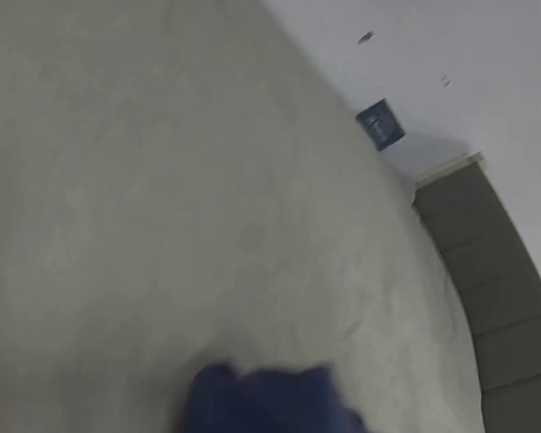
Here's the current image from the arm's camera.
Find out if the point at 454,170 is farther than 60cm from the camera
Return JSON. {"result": true}
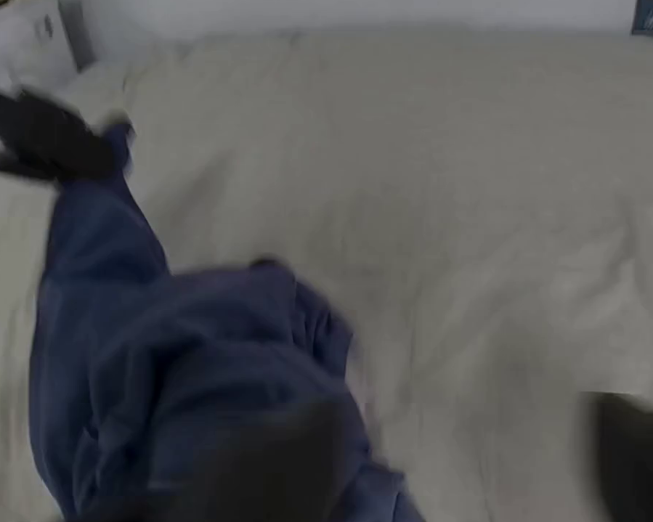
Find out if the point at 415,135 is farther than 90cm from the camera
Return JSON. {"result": false}
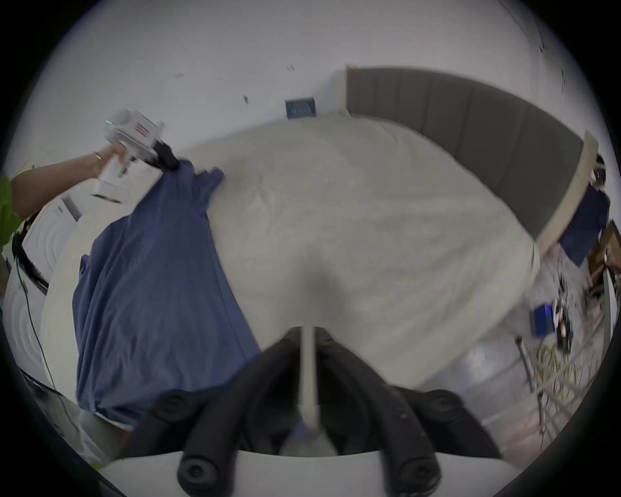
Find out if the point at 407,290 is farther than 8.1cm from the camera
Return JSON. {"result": true}
